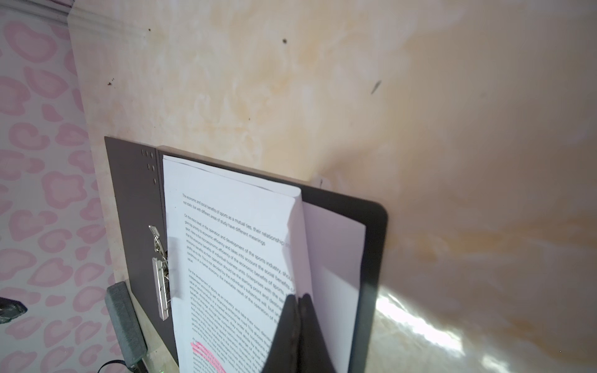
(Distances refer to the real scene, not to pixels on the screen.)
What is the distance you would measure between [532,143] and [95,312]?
95.6 centimetres

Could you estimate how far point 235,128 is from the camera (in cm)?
14.3

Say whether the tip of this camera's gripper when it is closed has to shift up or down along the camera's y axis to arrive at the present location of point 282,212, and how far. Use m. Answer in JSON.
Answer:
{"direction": "up", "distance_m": 0.036}

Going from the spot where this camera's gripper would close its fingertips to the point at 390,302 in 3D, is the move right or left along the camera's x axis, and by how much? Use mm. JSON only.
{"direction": "right", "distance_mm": 43}

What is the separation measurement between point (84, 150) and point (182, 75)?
1.948 feet

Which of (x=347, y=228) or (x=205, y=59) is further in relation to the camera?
(x=205, y=59)

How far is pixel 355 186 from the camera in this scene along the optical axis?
0.096 metres

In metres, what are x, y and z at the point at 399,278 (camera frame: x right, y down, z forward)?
(0.044, 0.037, 0.090)

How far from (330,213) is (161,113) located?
20.9cm

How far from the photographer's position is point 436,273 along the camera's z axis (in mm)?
81

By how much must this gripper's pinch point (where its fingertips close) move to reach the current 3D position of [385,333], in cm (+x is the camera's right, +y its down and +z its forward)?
(4.2, 1.4, 0.4)

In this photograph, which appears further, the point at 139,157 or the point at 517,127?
the point at 139,157

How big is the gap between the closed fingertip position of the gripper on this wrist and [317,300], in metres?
0.030

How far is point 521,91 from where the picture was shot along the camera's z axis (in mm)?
60

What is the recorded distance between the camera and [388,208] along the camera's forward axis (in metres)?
0.088

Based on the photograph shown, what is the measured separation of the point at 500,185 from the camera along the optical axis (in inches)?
2.60

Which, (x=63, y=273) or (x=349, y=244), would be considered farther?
(x=63, y=273)

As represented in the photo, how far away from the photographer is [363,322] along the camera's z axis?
0.104m

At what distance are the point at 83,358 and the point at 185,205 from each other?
0.823 meters

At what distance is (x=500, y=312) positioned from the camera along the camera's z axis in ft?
0.233

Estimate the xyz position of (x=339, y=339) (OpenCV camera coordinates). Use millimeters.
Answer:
(23, 78, 114)

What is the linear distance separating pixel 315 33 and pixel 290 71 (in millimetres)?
20

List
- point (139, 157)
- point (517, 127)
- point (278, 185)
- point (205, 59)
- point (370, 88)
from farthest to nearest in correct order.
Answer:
point (139, 157), point (205, 59), point (278, 185), point (370, 88), point (517, 127)

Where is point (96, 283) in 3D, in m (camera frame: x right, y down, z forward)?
(-0.594, 0.268, 0.619)

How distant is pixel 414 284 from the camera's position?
0.087 metres

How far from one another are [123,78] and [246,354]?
33.7 centimetres

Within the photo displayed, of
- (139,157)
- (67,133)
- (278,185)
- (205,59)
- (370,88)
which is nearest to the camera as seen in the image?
(370,88)
